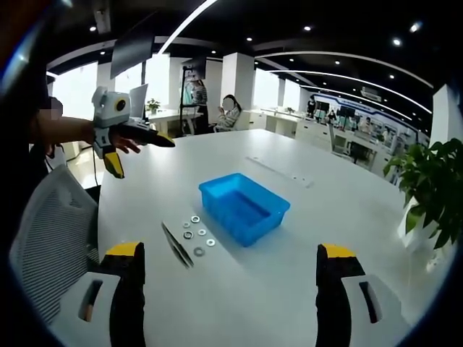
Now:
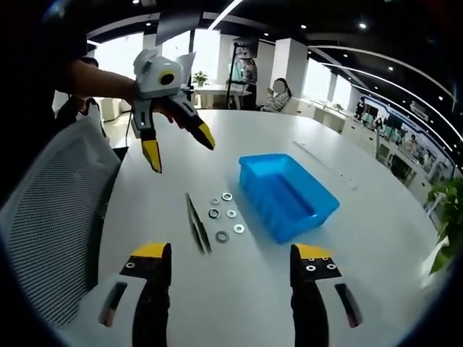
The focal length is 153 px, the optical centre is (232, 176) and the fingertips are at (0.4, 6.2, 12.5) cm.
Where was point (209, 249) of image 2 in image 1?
[192, 263]
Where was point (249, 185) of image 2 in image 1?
[211, 206]
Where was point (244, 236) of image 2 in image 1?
[216, 248]
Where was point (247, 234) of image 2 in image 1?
[218, 245]
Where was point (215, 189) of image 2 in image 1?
[185, 214]
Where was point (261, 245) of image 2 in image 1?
[231, 252]
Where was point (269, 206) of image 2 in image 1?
[231, 219]
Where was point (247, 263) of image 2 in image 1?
[223, 268]
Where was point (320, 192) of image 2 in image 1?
[272, 199]
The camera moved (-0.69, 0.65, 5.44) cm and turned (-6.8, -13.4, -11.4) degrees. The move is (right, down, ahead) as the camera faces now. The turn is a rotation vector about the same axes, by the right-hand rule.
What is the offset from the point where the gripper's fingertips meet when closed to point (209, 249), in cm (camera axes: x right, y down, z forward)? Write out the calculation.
In image 1: (192, 263)
Lens distortion: too large to triangulate
Depth ≈ 18.5 cm
Right of the camera ≈ -3.0 cm
Down from the camera ≈ 9.7 cm
From the fingertips = (right, down, depth) - fingertips = (-3.0, 9.7, 18.5) - (0.4, 6.2, 12.5) = (-3.4, 3.5, 6.0) cm
Between the fingers? no
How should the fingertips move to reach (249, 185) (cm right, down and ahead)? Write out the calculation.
In image 1: (211, 206)
Lens distortion: small
Without the rotation = (211, 206) rotated by (6.8, 13.4, 11.4) degrees = (243, 186)
Shift in x = 243 - 249 = -6 px, too small to triangulate
Depth ≈ 26.6 cm
Right of the camera = (x - centre x) × depth / focal length = (249 - 232) × 26.6 / 153 = 3.0 cm
Down from the camera = (y - centre y) × depth / focal length = (185 - 176) × 26.6 / 153 = 1.6 cm
From the fingertips = (right, down, depth) - fingertips = (3.0, 1.6, 26.6) - (0.4, 6.2, 12.5) = (2.6, -4.6, 14.1) cm
Between the fingers? no
